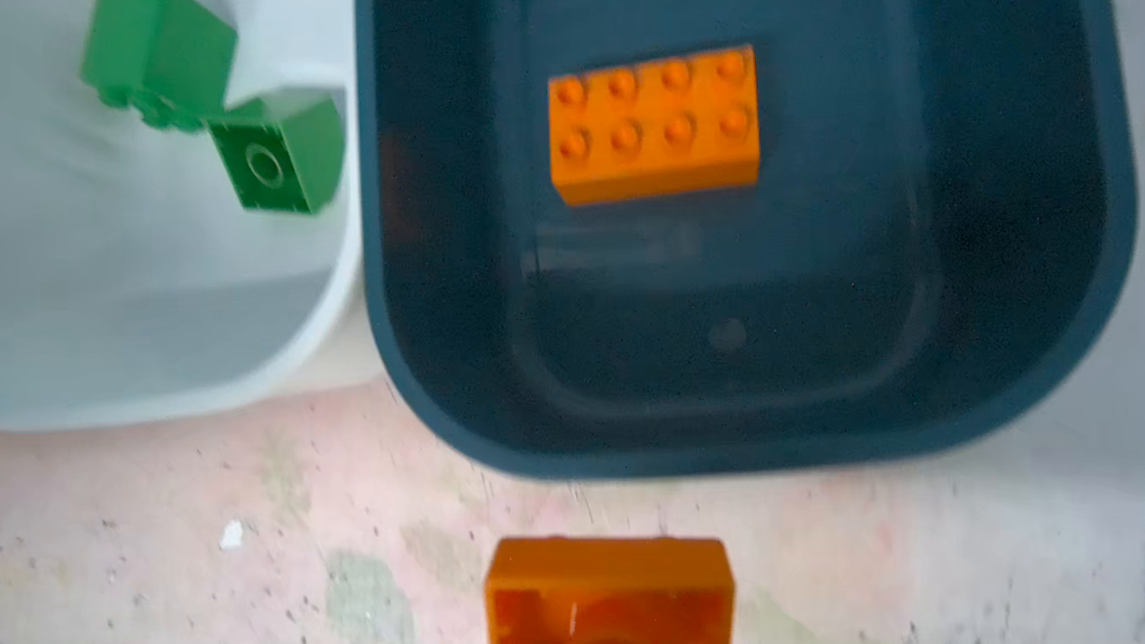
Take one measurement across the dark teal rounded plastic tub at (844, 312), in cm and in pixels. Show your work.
True span ≈ 16.7 cm
Edges: (361, 160), (1132, 160)
Apparent span = 1132 − 361 = 771 px
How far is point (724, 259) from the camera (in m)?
0.189
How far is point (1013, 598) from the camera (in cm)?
16.8
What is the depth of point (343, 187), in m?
0.225
